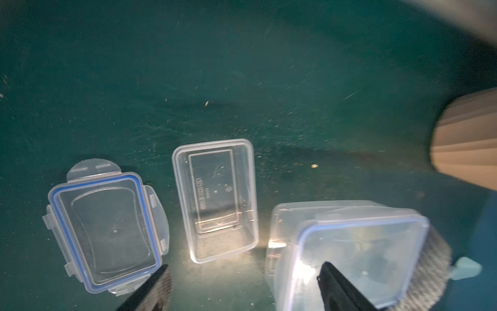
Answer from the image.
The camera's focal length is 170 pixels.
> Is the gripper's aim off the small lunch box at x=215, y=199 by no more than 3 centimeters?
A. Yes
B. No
B
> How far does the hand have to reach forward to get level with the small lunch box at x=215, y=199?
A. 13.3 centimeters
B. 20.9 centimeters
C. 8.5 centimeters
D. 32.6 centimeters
A
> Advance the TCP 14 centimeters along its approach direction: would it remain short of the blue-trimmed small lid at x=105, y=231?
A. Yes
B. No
B
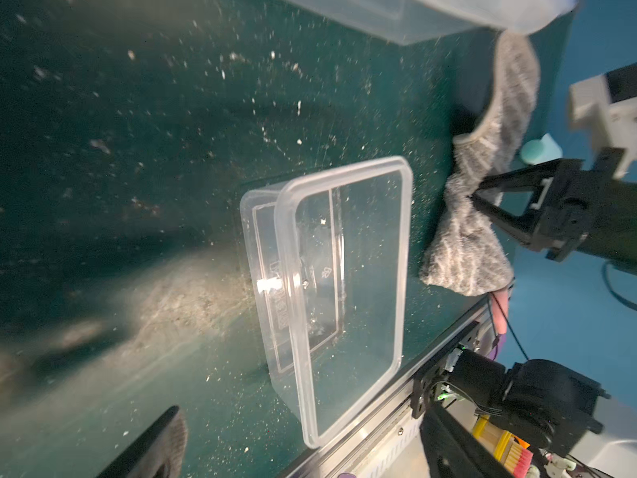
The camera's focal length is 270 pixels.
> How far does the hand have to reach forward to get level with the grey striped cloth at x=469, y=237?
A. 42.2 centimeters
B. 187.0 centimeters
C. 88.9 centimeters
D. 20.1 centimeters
D
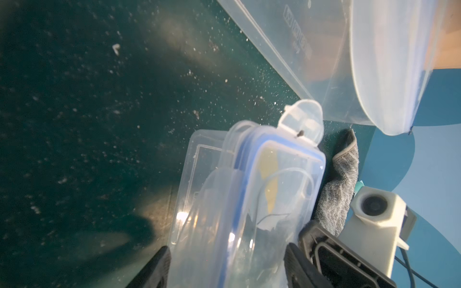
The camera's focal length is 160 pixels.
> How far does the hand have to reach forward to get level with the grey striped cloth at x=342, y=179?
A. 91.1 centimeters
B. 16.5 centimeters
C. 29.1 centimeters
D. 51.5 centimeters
B
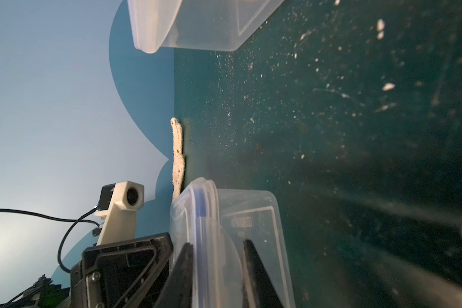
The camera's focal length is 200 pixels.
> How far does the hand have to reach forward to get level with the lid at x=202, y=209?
1.1 centimeters
